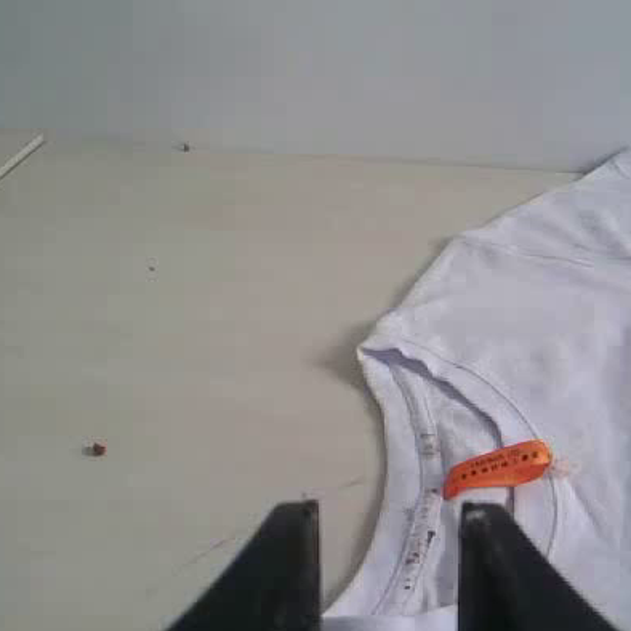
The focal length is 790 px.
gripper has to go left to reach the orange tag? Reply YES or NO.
NO
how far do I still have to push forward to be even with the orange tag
Around 21.1cm to go.
